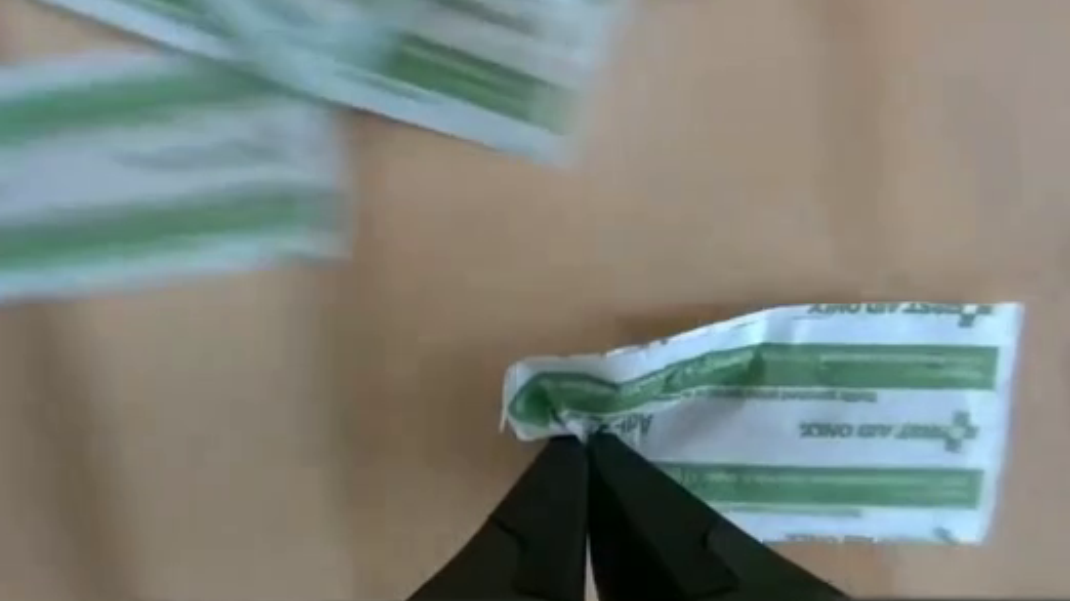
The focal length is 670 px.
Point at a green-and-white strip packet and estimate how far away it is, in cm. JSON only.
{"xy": [818, 413], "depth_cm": 10.7}
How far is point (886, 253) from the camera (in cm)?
10.5
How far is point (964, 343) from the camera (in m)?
0.105
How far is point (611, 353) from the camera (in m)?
0.104
